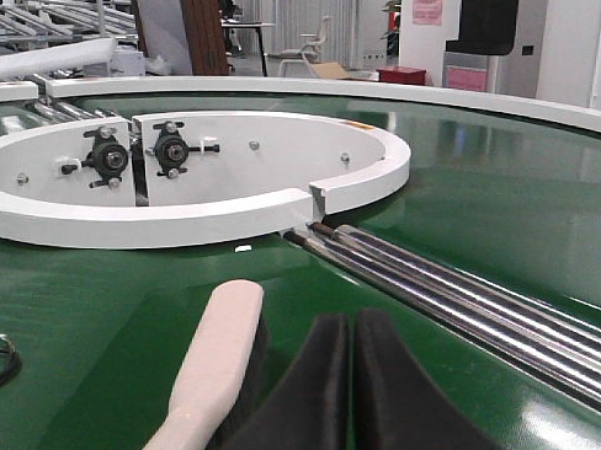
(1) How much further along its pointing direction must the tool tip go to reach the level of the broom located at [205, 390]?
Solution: Roughly 16.4 cm.
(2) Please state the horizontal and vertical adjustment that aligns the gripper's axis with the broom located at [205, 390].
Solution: 7.3 cm to the left; 13.7 cm down.
